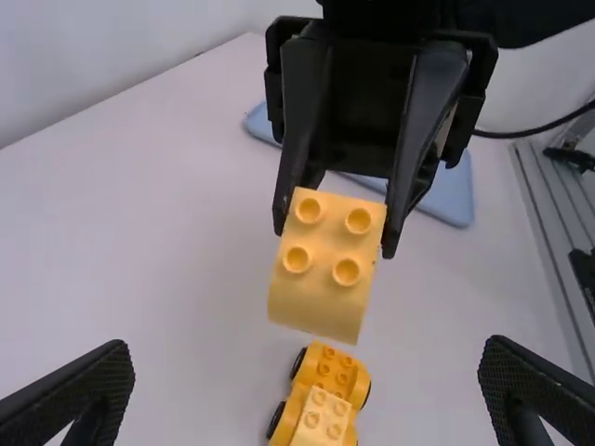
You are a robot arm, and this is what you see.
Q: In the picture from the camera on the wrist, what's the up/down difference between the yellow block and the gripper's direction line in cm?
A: 1.3 centimeters up
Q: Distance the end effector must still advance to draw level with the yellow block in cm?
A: 2.6 centimeters
